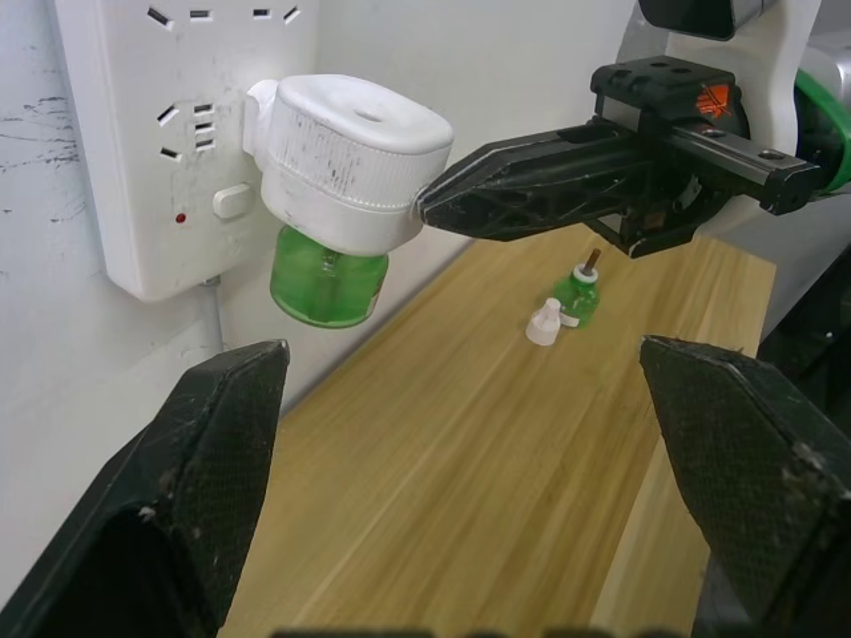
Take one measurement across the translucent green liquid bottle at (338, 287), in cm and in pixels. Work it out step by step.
True size ~ 3.8 cm
Edge pixels: (272, 268), (375, 298)
Size in the image = sqrt((375 - 272)**2 + (298 - 268)**2) = 107 px
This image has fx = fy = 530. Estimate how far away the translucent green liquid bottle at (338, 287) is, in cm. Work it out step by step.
Distance = focal length * true size / size in the image = 530 * 3.8 / 107 = 18.8 cm
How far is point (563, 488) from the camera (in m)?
0.37
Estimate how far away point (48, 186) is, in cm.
16.9
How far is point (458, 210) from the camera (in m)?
0.15
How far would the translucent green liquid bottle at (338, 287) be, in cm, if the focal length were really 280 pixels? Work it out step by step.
Distance = focal length * true size / size in the image = 280 * 3.8 / 107 = 9.9 cm
